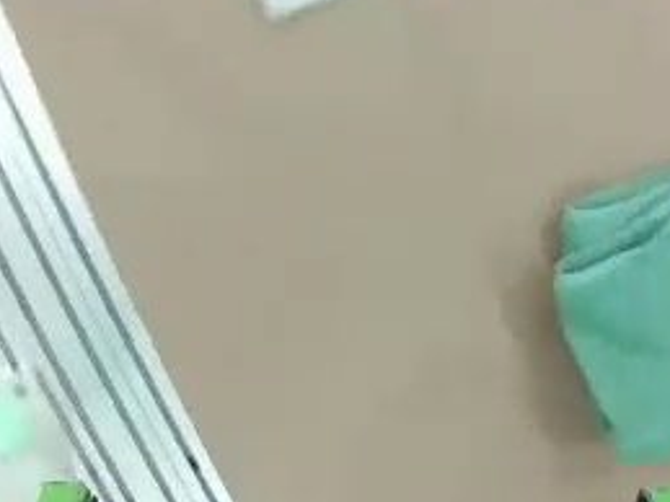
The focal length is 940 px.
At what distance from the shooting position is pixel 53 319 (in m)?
0.695

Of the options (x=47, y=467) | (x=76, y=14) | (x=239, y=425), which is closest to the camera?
(x=76, y=14)

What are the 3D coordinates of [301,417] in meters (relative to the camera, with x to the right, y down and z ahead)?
(-0.021, 0.105, 0.581)

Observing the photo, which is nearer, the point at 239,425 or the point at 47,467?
the point at 239,425

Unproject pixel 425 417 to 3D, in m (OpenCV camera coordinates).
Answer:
(0.057, 0.107, 0.589)

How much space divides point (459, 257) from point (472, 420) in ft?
0.352

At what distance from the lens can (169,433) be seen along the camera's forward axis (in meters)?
0.716

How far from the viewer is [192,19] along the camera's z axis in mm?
540

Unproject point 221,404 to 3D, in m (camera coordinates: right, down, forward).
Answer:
(-0.071, 0.096, 0.574)

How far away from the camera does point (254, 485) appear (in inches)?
22.98

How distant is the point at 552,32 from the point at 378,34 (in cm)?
11.0

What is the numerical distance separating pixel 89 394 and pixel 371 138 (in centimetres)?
31.3

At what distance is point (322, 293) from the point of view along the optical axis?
0.571 metres

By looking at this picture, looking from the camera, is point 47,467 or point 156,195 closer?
point 156,195

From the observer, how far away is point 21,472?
669 millimetres

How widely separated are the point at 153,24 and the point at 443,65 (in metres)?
0.176

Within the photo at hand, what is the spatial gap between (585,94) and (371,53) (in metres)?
0.139

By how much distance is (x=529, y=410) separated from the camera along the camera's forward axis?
596 millimetres

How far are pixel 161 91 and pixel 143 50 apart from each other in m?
0.027

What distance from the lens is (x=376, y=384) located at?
0.583 metres

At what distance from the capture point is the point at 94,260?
692 mm

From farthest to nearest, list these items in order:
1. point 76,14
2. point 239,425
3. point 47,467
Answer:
1. point 47,467
2. point 239,425
3. point 76,14

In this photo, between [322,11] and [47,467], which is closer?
[322,11]
